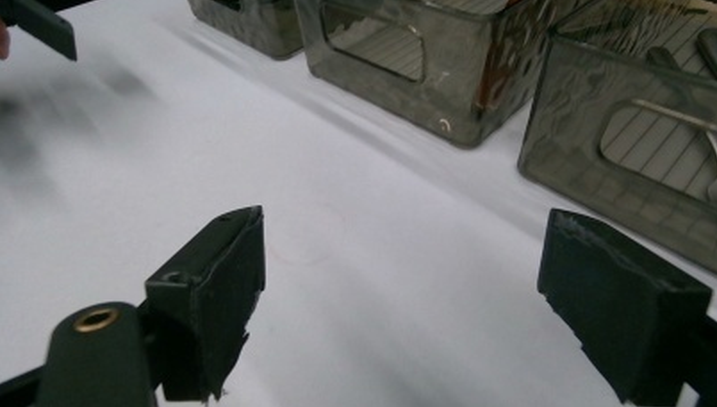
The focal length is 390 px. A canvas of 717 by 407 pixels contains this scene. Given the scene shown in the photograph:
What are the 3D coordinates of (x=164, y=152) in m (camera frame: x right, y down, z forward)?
(-0.126, -0.033, 0.253)

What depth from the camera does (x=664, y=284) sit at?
0.204ft

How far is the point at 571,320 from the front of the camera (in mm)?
86

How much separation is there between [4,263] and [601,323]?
26.9 centimetres

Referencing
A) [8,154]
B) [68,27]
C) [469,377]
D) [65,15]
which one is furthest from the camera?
[65,15]

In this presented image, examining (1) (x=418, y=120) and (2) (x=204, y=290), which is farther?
(1) (x=418, y=120)

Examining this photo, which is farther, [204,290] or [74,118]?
[74,118]

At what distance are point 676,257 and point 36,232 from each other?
1.053 feet

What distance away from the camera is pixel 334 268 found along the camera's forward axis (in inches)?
7.09

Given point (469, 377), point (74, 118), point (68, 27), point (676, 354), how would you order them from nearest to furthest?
point (676, 354), point (469, 377), point (68, 27), point (74, 118)

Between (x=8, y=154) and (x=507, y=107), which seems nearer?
(x=507, y=107)

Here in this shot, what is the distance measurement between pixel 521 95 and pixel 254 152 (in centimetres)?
16.7

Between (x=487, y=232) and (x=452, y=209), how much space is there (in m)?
0.021

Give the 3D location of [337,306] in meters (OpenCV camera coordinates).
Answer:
(-0.009, 0.044, 0.167)

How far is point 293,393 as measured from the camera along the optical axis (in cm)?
14.6

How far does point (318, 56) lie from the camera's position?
0.900ft

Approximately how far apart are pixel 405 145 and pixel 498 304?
108 millimetres

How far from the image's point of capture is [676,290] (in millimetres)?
61

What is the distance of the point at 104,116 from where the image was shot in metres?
0.291

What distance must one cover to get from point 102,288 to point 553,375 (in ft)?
0.662

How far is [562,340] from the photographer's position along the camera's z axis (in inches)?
5.75

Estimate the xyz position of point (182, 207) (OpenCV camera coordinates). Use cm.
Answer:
(-9.8, 0.2, 21.8)

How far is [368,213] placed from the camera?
0.199m
